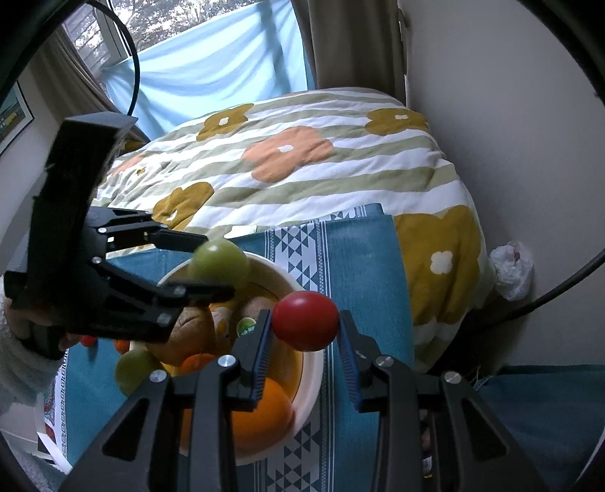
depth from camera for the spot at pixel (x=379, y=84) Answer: 0.939 meters.
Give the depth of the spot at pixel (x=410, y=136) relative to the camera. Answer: 0.569 meters.
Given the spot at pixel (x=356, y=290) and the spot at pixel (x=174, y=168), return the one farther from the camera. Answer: The spot at pixel (x=174, y=168).
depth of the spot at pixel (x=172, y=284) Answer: 0.131 meters.
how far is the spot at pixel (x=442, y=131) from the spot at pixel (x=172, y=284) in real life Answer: 1.056 meters.
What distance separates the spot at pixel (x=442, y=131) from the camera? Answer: 0.738 meters.
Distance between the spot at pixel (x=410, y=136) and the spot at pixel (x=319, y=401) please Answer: 0.695 meters.
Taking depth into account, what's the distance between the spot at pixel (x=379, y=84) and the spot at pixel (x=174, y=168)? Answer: 1.104 meters.
